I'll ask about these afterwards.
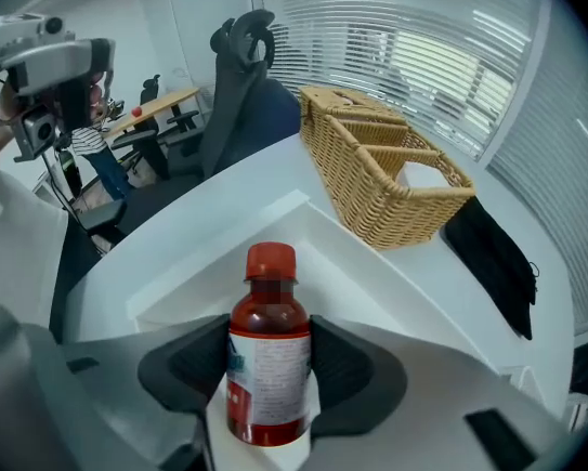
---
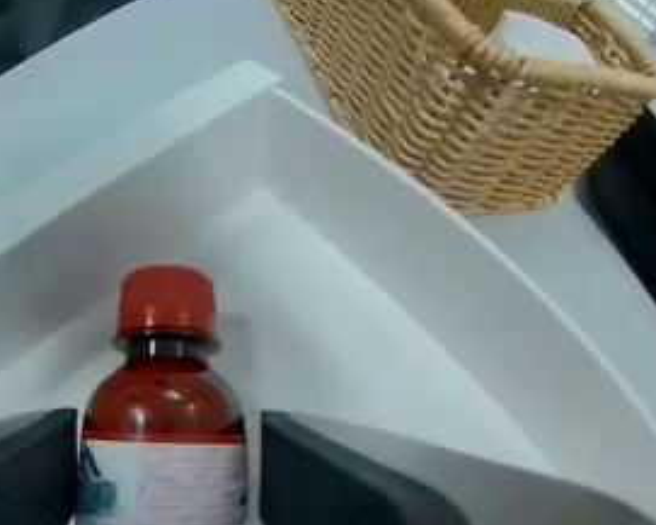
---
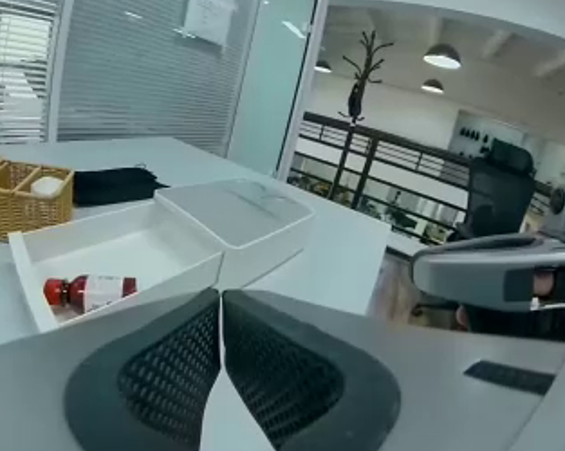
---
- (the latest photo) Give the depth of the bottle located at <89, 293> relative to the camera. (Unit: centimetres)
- Seen from the camera, the bottle located at <89, 293> lies at a depth of 24.1 centimeters.
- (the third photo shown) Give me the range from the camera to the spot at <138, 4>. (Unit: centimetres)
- The distance between the lens and the spot at <138, 4> is 67.3 centimeters.
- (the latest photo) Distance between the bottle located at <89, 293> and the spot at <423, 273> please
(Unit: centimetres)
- The direct distance between the bottle located at <89, 293> and the spot at <423, 273> works out to 29.0 centimeters.
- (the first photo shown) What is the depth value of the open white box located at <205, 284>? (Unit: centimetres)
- Looking through the camera, the open white box located at <205, 284> is about 10.8 centimeters away.
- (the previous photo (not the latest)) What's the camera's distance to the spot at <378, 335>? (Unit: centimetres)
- The spot at <378, 335> is at a depth of 13.8 centimeters.
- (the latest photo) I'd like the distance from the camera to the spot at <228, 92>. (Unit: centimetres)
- The range from the camera to the spot at <228, 92> is 136.9 centimeters.
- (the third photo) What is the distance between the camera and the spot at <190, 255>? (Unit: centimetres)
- The distance from the camera to the spot at <190, 255> comes out to 39.4 centimeters.
